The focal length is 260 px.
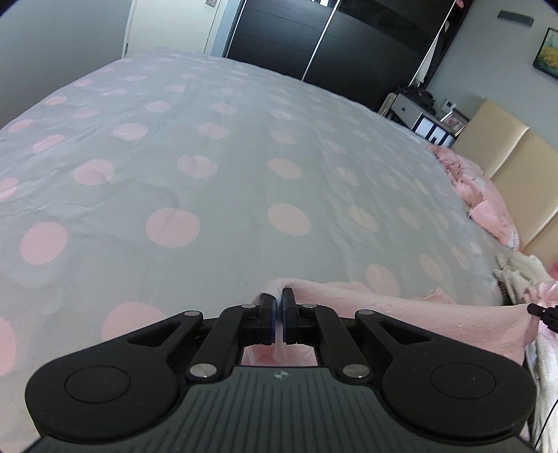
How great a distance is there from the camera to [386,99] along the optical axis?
190.6cm

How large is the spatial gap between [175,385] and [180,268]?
25.7 cm

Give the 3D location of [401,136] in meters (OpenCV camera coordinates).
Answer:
(0.600, -0.476, 1.149)

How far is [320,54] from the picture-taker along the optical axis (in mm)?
1762

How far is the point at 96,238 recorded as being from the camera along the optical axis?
0.27 m

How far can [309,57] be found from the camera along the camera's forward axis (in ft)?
5.88

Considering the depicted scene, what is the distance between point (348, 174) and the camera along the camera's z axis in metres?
0.61

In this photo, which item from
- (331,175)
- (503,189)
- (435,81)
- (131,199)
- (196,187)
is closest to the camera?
(131,199)

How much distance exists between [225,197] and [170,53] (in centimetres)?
104.1

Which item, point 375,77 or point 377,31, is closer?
point 377,31

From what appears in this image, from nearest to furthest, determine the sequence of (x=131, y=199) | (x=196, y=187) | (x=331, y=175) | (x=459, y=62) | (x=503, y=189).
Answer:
(x=131, y=199) → (x=196, y=187) → (x=331, y=175) → (x=503, y=189) → (x=459, y=62)

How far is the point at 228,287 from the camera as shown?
0.30m

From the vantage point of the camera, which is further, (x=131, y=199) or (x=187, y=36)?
(x=187, y=36)

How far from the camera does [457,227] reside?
2.274 ft

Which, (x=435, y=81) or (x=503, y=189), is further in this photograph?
(x=435, y=81)

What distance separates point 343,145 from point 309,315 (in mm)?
725

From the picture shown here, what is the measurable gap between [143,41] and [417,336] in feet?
8.39

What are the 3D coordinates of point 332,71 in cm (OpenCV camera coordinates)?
(42.9, -134.5, 186.2)

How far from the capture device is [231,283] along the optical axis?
0.30m

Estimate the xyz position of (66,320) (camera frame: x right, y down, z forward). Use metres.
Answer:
(-0.222, 0.092, 0.190)

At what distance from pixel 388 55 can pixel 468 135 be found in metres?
1.00

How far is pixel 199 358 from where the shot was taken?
0.06m

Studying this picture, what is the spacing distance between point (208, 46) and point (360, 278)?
2160 millimetres
